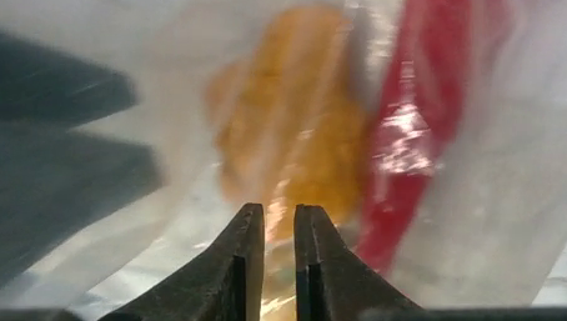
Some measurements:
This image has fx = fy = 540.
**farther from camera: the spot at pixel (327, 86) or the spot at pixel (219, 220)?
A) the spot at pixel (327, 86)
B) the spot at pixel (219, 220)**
B

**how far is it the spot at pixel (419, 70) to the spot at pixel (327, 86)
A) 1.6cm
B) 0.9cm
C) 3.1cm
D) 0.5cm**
C

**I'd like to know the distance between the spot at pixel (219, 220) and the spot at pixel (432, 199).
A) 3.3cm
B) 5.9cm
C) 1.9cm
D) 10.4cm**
D

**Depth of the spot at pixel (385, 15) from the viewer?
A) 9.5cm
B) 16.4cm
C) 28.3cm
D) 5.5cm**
B

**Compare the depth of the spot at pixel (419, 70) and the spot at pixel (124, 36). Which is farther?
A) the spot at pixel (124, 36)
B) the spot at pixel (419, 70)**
A

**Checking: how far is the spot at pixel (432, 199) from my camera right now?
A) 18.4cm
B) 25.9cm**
A

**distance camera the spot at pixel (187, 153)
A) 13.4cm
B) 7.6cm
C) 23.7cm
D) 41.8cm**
C

